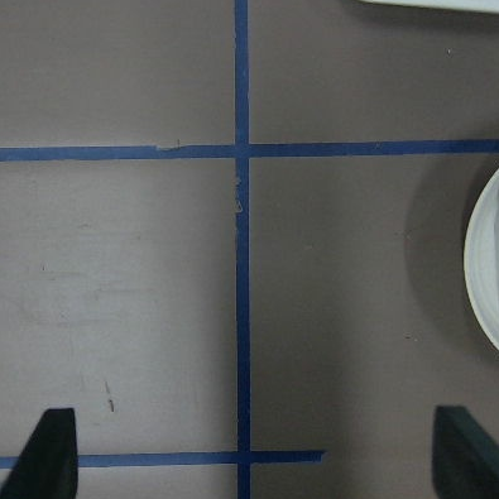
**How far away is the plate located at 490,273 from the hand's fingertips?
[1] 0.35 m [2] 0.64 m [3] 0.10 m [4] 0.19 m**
1

